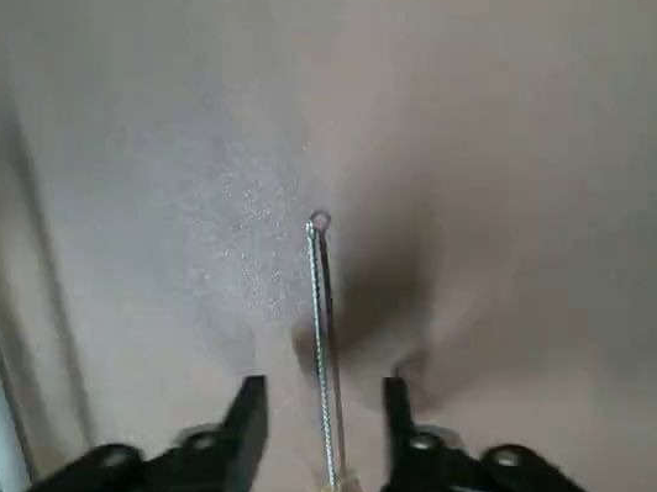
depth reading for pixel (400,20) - 12 cm.
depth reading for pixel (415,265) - 14 cm.
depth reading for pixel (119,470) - 10 cm.
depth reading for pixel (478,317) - 14 cm.
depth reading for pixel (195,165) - 15 cm.
